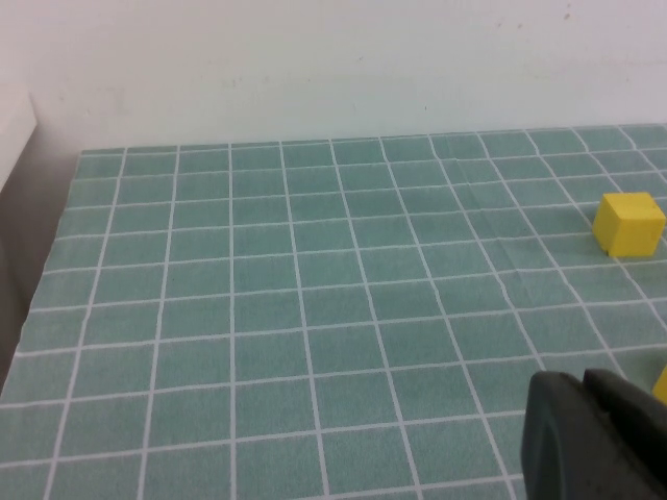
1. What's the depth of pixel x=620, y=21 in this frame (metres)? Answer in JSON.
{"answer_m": 0.615}
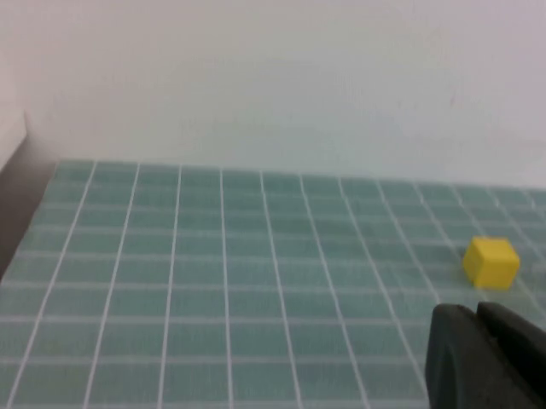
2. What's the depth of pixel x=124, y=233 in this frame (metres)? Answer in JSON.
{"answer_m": 0.523}
